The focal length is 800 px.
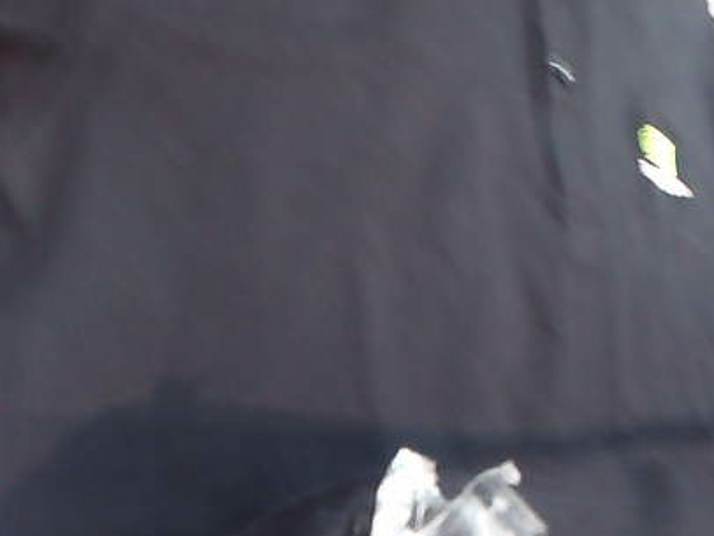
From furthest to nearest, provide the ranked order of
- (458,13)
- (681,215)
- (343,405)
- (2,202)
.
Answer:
(681,215) > (458,13) > (343,405) > (2,202)

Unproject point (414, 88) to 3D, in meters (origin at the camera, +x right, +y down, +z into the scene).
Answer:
(0.020, -0.064, 0.279)

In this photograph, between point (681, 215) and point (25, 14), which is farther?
point (681, 215)

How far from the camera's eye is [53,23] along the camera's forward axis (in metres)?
0.19

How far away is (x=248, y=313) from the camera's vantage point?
0.21 meters

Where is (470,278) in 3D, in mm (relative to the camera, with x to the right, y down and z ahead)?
(40, 4, 282)

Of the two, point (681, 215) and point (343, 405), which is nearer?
point (343, 405)

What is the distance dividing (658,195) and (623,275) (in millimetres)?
70

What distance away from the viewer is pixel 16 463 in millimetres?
168

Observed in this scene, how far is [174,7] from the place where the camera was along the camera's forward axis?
214 mm

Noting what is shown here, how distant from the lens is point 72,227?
184 mm

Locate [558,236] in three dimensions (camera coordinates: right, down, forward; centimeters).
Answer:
(8.4, -1.3, 32.8)

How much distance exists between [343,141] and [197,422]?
9.9cm

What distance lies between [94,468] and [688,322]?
1.032ft

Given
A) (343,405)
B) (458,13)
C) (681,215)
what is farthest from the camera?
(681,215)

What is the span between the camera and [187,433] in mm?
195

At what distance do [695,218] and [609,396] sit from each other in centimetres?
15.6

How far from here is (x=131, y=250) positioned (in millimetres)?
193

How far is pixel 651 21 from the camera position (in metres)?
0.45

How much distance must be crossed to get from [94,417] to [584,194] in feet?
0.80

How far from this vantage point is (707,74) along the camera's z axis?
0.49 meters

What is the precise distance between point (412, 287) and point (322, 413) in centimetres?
5.6

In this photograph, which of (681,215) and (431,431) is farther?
(681,215)
